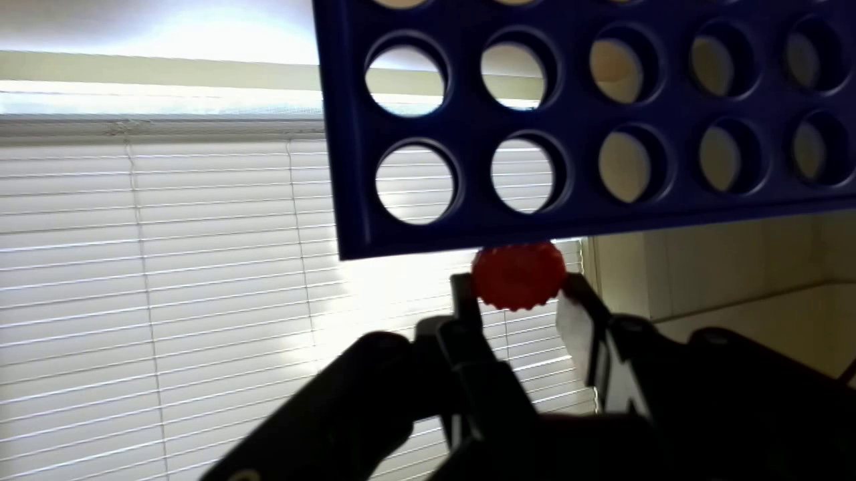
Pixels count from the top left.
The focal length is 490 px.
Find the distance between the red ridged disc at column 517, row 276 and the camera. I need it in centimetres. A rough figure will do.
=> 16 cm
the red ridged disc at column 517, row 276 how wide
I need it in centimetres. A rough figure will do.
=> 2 cm
